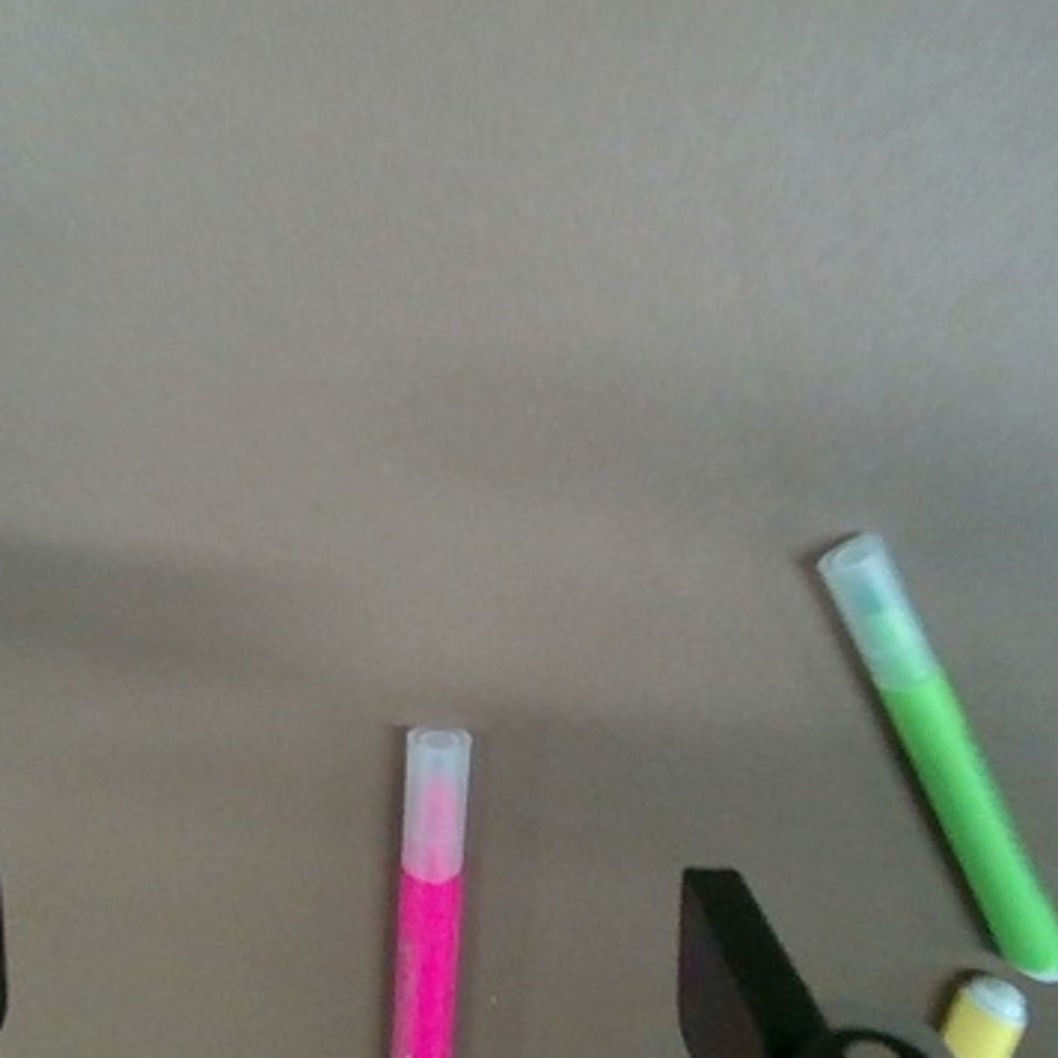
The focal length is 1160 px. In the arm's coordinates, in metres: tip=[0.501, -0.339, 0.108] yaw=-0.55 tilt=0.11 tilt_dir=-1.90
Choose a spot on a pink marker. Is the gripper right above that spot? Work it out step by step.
Pink marker: at (438, 753)
Where the gripper would land: (361, 670)
Gap right in the picture: about 0.018 m
Gap up in the picture: about -0.020 m
Picture right, in the arm's axes = (cos(yaw), sin(yaw)) = (cos(-0.55), sin(-0.55)) = (0.853, -0.523)
Picture up, in the arm's axes = (-sin(yaw), cos(yaw)) = (0.523, 0.853)
Move = gap right * picture right + gap up * picture up = 0.018 * (0.853, -0.523) + (-0.020) * (0.523, 0.853) = (0.005, -0.026) m
Goal = tip + move = (0.501, -0.339) + (0.005, -0.026) = (0.506, -0.365) m
Length of the move = sqrt(0.005^2 + (-0.026)^2) = 0.026 m
Lined up (within 0.02 m)? 0.026 >= 0.02, so no
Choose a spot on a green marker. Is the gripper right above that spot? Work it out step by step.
Green marker: at (887, 628)
Where the gripper would land: (361, 670)
Gap right in the picture: about 0.126 m
Gap up in the picture: about 0.009 m
Picture right, in the arm's axes = (cos(yaw), sin(yaw)) = (cos(-0.55), sin(-0.55)) = (0.853, -0.523)
Picture up, in the arm's axes = (-sin(yaw), cos(yaw)) = (0.523, 0.853)
Move = gap right * picture right + gap up * picture up = 0.126 * (0.853, -0.523) + 0.009 * (0.523, 0.853) = (0.112, -0.058) m
Goal = tip + move = (0.501, -0.339) + (0.112, -0.058) = (0.613, -0.397) m
Length of the move = sqrt(0.112^2 + (-0.058)^2) = 0.126 m
Lined up (within 0.02 m)? 0.126 >= 0.02, so no
